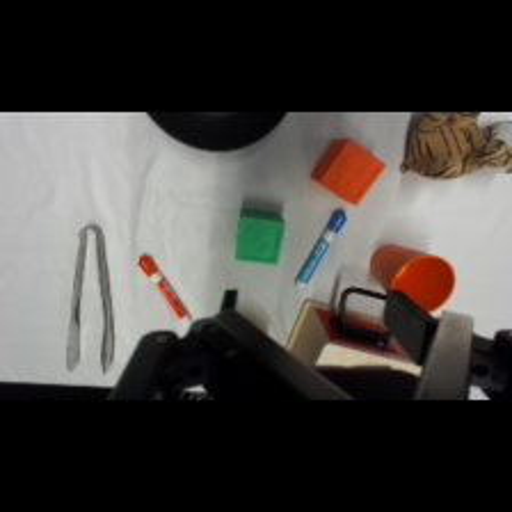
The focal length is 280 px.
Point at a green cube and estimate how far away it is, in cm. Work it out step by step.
Pixel: (261, 234)
Endpoints: (239, 234), (282, 239)
Apparent size = √((282 − 239)² + (239 − 234)²) = 43 px
Real size ≈ 5.4 cm
Distance = focal length × real size / apparent size = 280 × 5.4 / 43 = 35.2 cm
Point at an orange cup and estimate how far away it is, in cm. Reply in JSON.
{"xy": [414, 277], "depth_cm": 39.1}
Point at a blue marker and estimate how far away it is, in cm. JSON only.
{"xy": [321, 245], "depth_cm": 38.6}
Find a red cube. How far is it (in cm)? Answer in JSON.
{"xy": [348, 170], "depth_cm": 31.7}
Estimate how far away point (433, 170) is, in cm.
30.4
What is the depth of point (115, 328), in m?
0.432
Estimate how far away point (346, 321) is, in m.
0.402
